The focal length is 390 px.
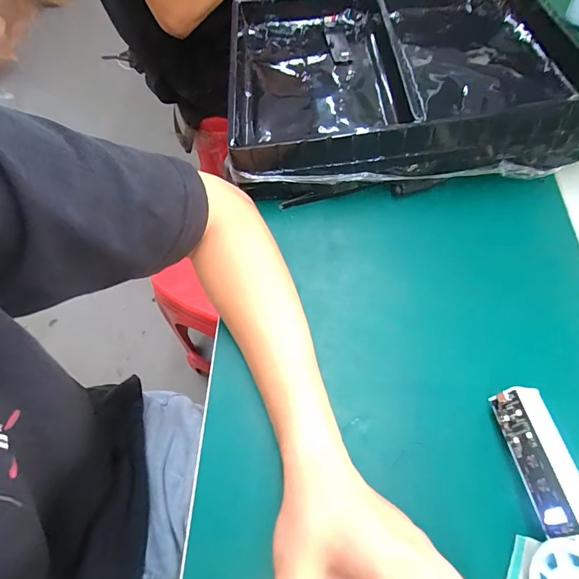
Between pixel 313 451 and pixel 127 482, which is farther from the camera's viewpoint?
pixel 127 482

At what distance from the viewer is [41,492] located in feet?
0.988

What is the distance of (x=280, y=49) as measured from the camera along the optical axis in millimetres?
504

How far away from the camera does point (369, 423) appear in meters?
0.319

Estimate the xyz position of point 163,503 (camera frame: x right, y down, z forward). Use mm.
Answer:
(-140, 238, 448)

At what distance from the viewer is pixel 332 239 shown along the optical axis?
1.338ft

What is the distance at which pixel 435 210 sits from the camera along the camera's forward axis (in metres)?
0.414

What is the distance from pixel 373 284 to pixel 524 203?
7.31 inches

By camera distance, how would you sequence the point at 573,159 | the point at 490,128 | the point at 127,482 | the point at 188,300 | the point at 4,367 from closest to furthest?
the point at 4,367, the point at 490,128, the point at 573,159, the point at 127,482, the point at 188,300

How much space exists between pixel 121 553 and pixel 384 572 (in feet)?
1.056

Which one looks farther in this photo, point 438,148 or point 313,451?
point 438,148

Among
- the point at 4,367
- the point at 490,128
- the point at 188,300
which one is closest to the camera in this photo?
the point at 4,367

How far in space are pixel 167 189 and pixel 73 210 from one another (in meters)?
0.071

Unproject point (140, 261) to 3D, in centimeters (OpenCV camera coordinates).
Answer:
(-11.1, -2.2, 29.6)

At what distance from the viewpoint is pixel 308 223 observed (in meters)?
0.415

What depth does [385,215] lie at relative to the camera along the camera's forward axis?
1.360ft

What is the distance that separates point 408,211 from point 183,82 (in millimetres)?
676

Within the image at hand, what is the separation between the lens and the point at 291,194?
41.1cm

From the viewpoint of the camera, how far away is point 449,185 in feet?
1.345

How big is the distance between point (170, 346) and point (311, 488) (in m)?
0.992

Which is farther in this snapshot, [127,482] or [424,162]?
[127,482]

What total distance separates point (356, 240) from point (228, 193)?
143mm

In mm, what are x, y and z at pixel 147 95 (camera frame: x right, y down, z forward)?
(-858, -1182, 2365)
